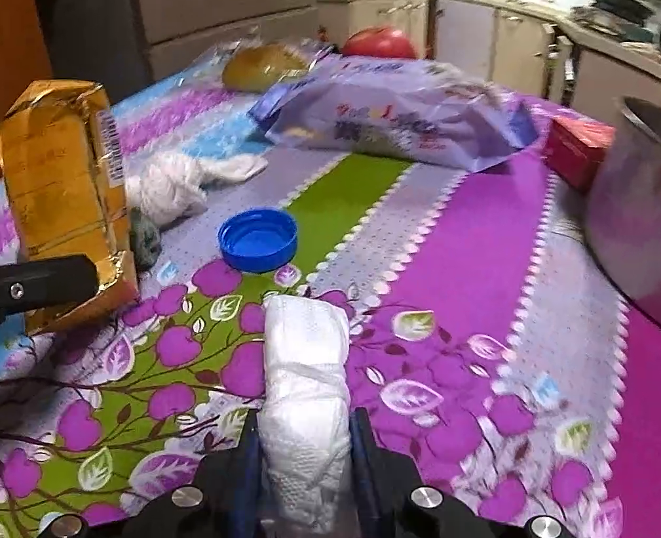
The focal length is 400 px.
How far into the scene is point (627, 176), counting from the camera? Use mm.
~167 mm
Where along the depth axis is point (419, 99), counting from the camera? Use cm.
~24.7 cm
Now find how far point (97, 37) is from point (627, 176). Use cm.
~88.5 cm
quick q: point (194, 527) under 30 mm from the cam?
no
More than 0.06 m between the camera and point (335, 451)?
yes
